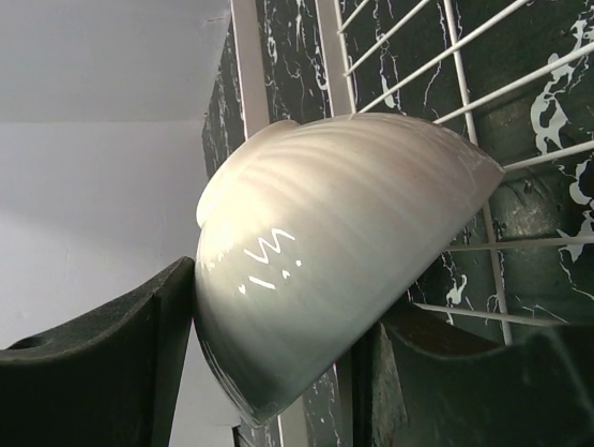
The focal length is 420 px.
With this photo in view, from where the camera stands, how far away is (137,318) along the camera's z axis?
0.288 feet

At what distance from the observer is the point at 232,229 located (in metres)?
0.107

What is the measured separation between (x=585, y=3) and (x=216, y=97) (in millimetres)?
754

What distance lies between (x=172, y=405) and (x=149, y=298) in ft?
0.122

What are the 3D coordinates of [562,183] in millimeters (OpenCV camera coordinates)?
(110, -16, 175)

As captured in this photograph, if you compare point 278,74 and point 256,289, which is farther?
point 278,74

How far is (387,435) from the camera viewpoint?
83 millimetres

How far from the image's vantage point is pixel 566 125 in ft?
0.562

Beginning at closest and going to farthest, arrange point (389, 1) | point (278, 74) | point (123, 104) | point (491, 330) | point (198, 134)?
point (491, 330) < point (389, 1) < point (278, 74) < point (123, 104) < point (198, 134)

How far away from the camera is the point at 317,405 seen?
18.10 inches

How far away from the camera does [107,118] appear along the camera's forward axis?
96.3 cm

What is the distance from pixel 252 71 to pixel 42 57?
0.701 meters

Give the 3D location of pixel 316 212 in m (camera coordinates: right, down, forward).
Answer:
(0.004, -0.002, 0.094)

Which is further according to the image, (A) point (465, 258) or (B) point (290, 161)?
(A) point (465, 258)

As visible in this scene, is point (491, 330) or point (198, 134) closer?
point (491, 330)

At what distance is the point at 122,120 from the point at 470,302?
954 millimetres

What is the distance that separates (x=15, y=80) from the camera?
779mm

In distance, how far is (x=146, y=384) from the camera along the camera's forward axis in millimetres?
92

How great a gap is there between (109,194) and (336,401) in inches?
29.71

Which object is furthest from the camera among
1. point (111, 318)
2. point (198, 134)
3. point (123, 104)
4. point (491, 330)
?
point (198, 134)

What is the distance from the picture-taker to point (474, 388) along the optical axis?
52mm

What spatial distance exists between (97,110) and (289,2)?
65.7 centimetres

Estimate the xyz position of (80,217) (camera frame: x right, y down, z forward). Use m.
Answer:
(-0.483, -0.014, 0.925)
